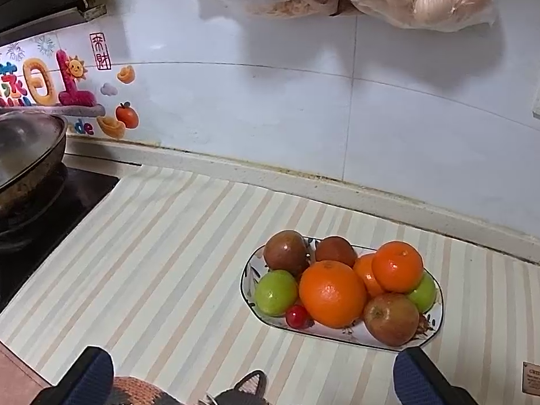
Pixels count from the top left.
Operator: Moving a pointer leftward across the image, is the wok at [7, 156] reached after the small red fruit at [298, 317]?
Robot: Yes.
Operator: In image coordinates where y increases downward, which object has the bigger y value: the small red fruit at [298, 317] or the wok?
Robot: The small red fruit.
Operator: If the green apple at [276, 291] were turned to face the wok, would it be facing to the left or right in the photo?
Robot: Left.
